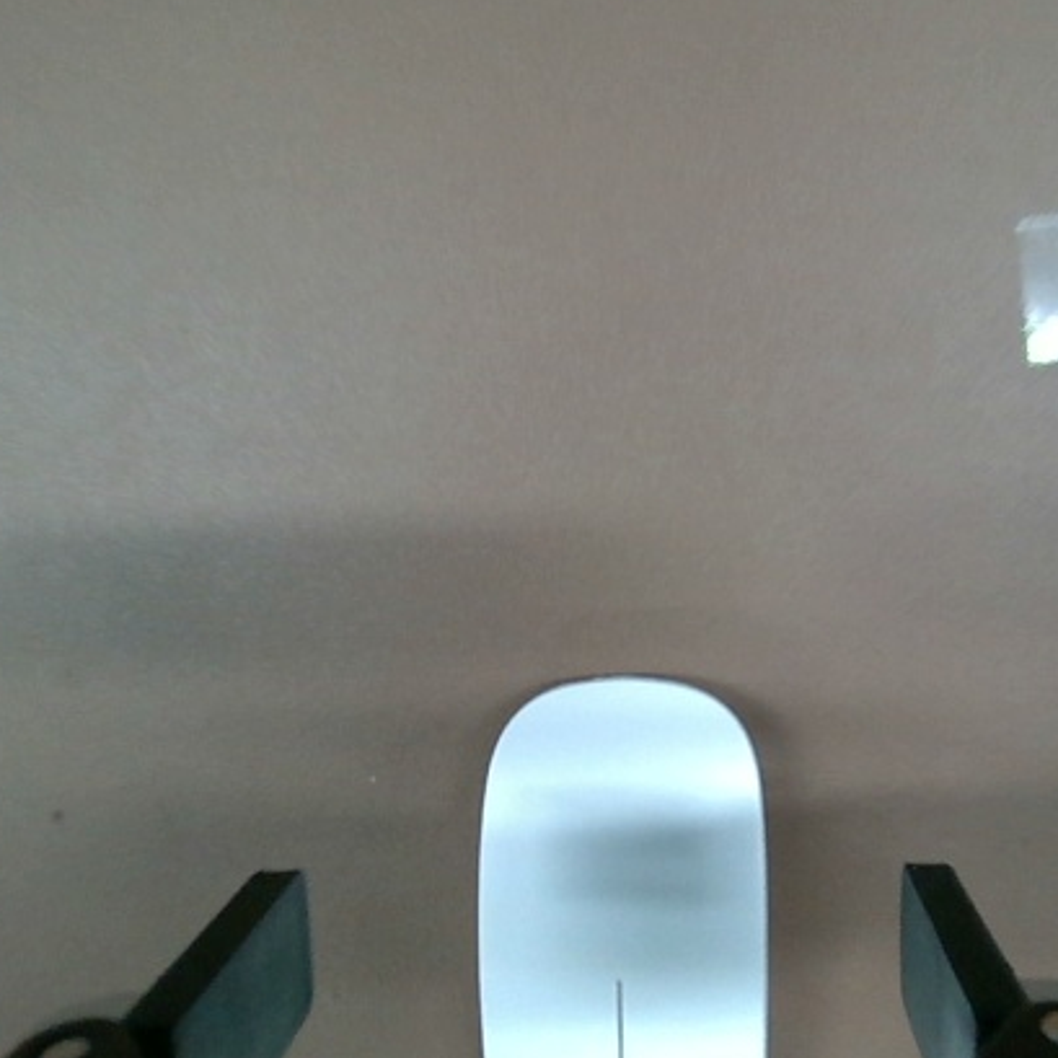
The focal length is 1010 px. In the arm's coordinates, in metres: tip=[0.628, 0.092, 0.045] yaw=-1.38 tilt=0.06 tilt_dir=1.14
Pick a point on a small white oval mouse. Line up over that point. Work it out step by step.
Small white oval mouse: pixel (622, 818)
Where the gripper would land: (634, 790)
Gap right in the picture ≈ -0.003 m
Gap up in the picture ≈ -0.006 m
Picture right, in the arm's axes = (cos(yaw), sin(yaw)) = (cos(-1.38), sin(-1.38)) = (0.190, -0.982)
Picture up, in the arm's axes = (-sin(yaw), cos(yaw)) = (0.982, 0.190)
Move = gap right * picture right + gap up * picture up = -0.003 * (0.190, -0.982) + (-0.006) * (0.982, 0.190) = (-0.006, 0.002) m
New position = tip + move = (0.628, 0.092) + (-0.006, 0.002) = (0.622, 0.094) m
Length of the move = sqrt((-0.006)^2 + 0.002^2) = 0.006 m
Lined up before the move (within 0.02 m)? 0.006 < 0.02, so yes
